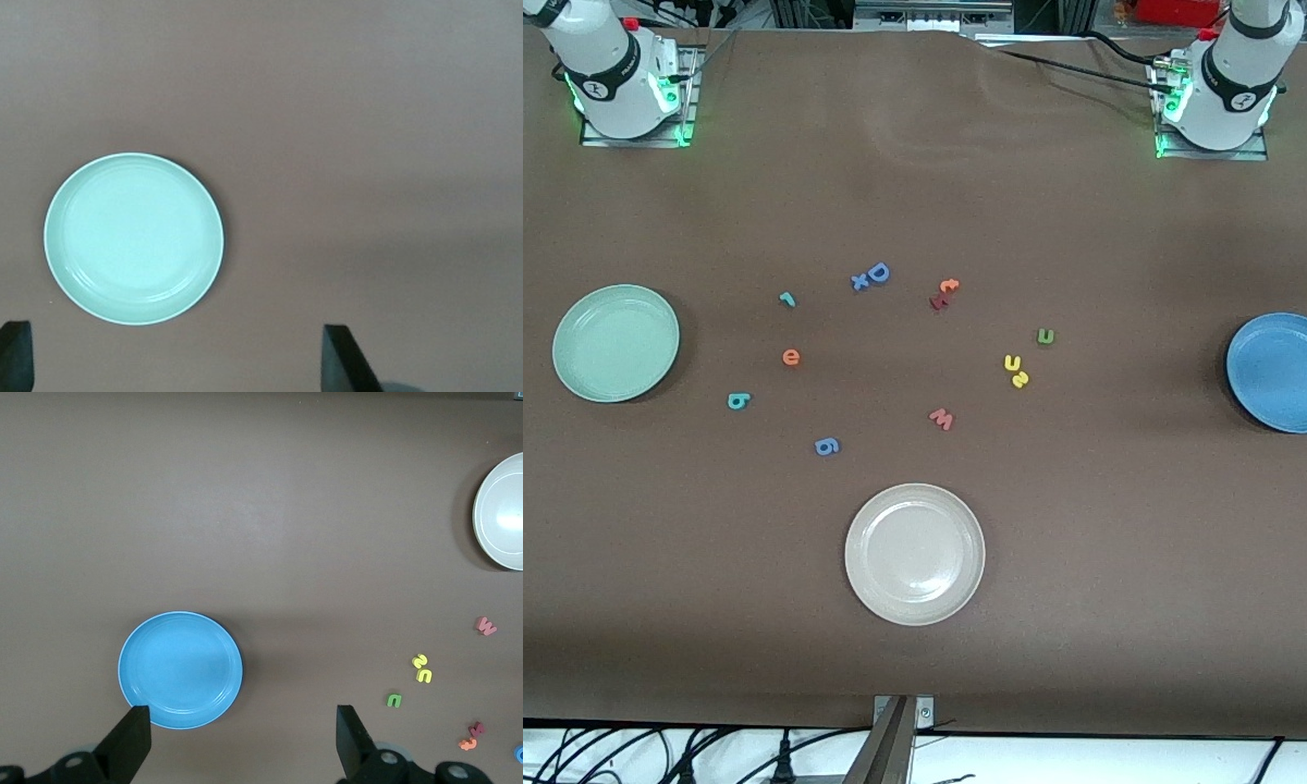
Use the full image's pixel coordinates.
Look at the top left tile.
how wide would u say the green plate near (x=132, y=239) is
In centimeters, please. 20 cm.
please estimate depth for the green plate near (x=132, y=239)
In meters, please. 0.57 m.
